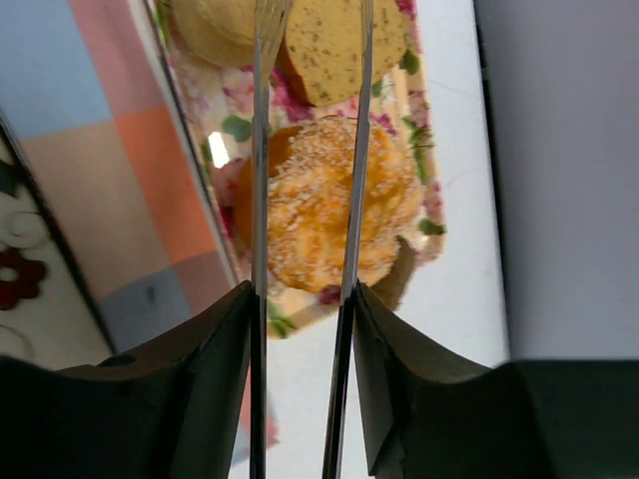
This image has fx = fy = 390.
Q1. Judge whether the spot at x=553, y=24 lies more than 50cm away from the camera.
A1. no

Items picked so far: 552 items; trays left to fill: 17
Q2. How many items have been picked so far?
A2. 552 items

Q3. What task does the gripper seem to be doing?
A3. It seems to be using tongs to pick up or place bread-like food on a tray.

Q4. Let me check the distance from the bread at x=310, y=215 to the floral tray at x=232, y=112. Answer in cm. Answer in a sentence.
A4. My estimate is 10.2cm.

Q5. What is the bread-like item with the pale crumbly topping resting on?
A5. It is resting on a tray with a floral pattern.

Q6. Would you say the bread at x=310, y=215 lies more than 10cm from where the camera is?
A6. yes

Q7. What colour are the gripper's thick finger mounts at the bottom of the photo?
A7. Black

